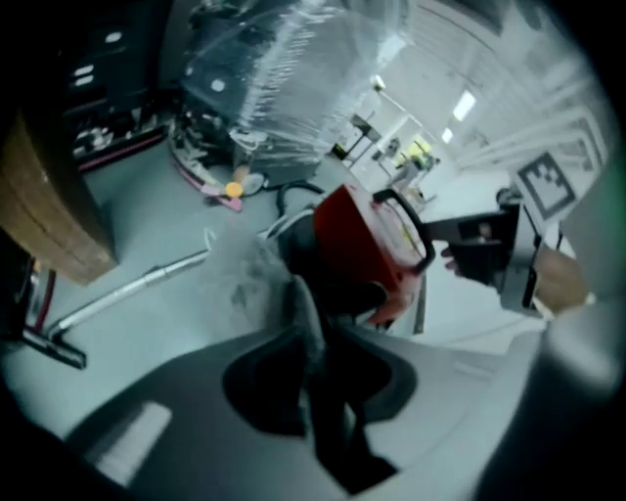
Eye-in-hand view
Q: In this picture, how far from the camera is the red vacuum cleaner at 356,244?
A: about 0.151m
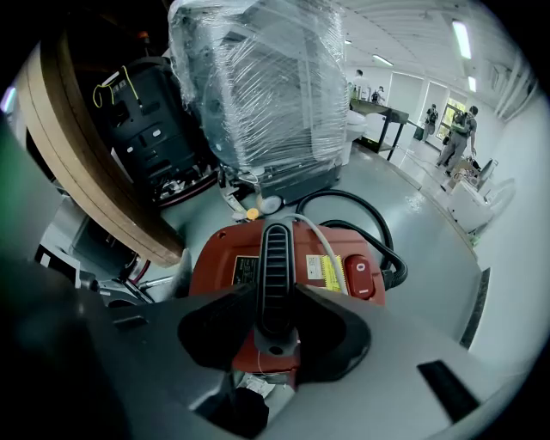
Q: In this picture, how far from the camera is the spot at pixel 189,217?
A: about 0.783m
